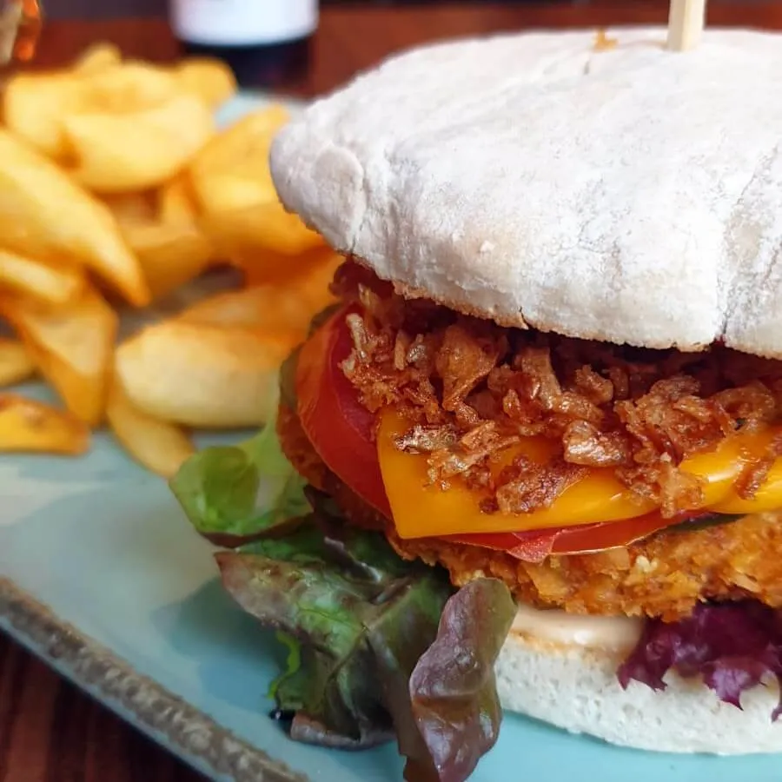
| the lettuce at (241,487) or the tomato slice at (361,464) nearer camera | the tomato slice |
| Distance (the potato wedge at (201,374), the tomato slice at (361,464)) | 77 millimetres |
